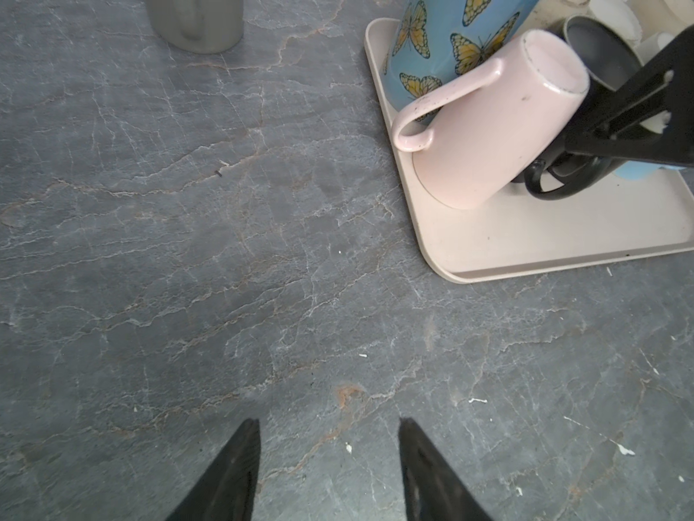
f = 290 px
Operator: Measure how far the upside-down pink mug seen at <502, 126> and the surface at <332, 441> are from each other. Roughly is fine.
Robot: My estimate is 22 centimetres.
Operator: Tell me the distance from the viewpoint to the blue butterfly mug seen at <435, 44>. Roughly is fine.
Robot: It's 23 centimetres away.
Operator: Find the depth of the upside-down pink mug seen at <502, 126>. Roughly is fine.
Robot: 20 centimetres from the camera.
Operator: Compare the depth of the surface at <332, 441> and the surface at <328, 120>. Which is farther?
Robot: The surface at <328, 120> is farther.
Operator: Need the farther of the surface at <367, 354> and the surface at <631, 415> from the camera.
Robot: Probably the surface at <631, 415>.
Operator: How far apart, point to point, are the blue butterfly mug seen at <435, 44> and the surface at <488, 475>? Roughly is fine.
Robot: That's roughly 29 centimetres.
